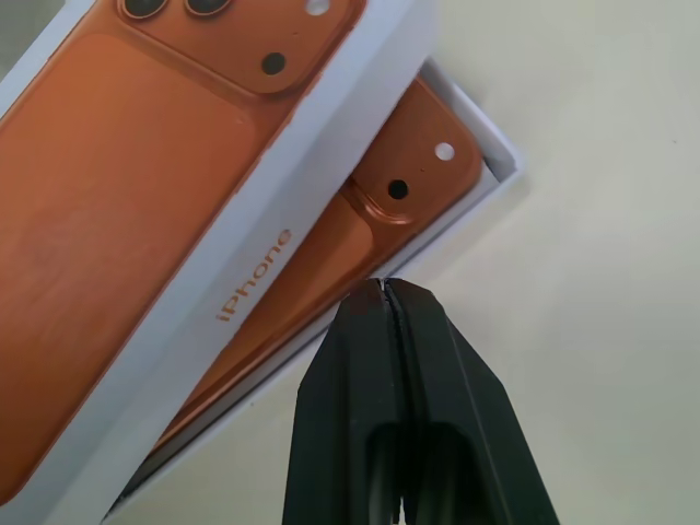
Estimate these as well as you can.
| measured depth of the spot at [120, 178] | 88 millimeters |
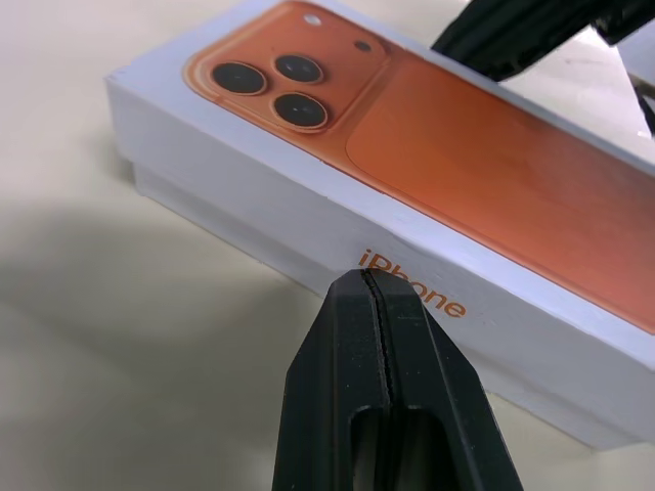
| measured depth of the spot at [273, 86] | 108 millimeters |
